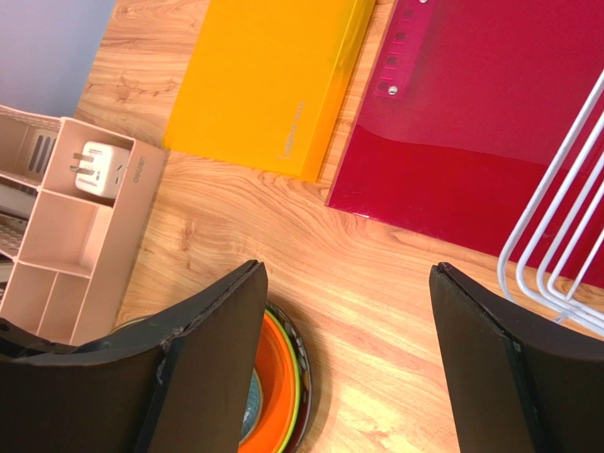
Query: If the robot picked up the white plug adapter, would it need to carry it left or right to reach the lime green plate near column 297, row 385?
Result: right
Query: The lime green plate near column 297, row 385 won't move. To reach it, does the white plug adapter go up or down in the image?
Result: down
Query: Quick check: is the white plug adapter too wide for fingers that open to 30 mm? Return a boolean.
Result: true
